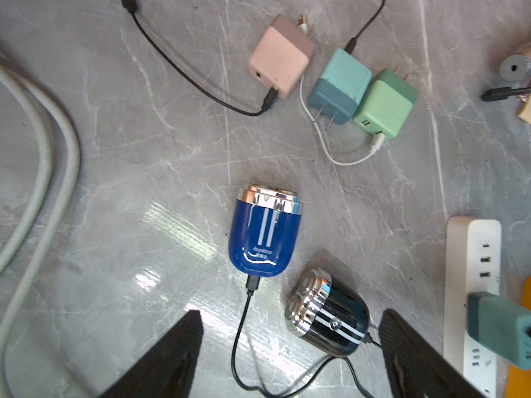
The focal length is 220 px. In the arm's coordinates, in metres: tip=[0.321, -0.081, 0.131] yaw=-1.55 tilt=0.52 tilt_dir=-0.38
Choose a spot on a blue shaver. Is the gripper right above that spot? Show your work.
Blue shaver: pixel (265, 224)
Where the gripper would land: (270, 262)
Offset right in the picture ≈ -0.004 m
Offset up in the picture ≈ 0.029 m
Picture right, in the arm's axes = (cos(yaw), sin(yaw)) = (cos(-1.55), sin(-1.55)) = (0.021, -1.000)
Picture up, in the arm's axes = (-sin(yaw), cos(yaw)) = (1.000, 0.021)
Move = offset right · picture right + offset up · picture up = -0.004 · (0.021, -1.000) + 0.029 · (1.000, 0.021) = (0.029, 0.005) m
New position = tip + move = (0.321, -0.081) + (0.029, 0.005) = (0.350, -0.076) m
Distance to move = √(0.029² + 0.005²) = 0.029 m
Lined up (within 0.02 m)? 0.029 ≥ 0.02, so no
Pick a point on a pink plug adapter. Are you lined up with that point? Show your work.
Pink plug adapter: pixel (283, 53)
Where the gripper would land: (270, 262)
Offset right in the picture ≈ 0.011 m
Offset up in the picture ≈ 0.160 m
Picture right, in the arm's axes = (cos(yaw), sin(yaw)) = (cos(-1.55), sin(-1.55)) = (0.021, -1.000)
Picture up, in the arm's axes = (-sin(yaw), cos(yaw)) = (1.000, 0.021)
Move = offset right · picture right + offset up · picture up = 0.011 · (0.021, -1.000) + 0.160 · (1.000, 0.021) = (0.160, -0.008) m
New position = tip + move = (0.321, -0.081) + (0.160, -0.008) = (0.481, -0.089) m
Distance to move = √(0.160² + (-0.008)²) = 0.160 m
Lined up (within 0.02 m)? 0.160 ≥ 0.02, so no
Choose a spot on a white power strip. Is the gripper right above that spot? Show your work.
White power strip: pixel (473, 236)
Where the gripper would land: (270, 262)
Offset right in the picture ≈ 0.200 m
Offset up in the picture ≈ 0.012 m
Picture right, in the arm's axes = (cos(yaw), sin(yaw)) = (cos(-1.55), sin(-1.55)) = (0.021, -1.000)
Picture up, in the arm's axes = (-sin(yaw), cos(yaw)) = (1.000, 0.021)
Move = offset right · picture right + offset up · picture up = 0.200 · (0.021, -1.000) + 0.012 · (1.000, 0.021) = (0.016, -0.200) m
New position = tip + move = (0.321, -0.081) + (0.016, -0.200) = (0.337, -0.281) m
Distance to move = √(0.016² + (-0.200)²) = 0.201 m
Lined up (within 0.02 m)? 0.201 ≥ 0.02, so no
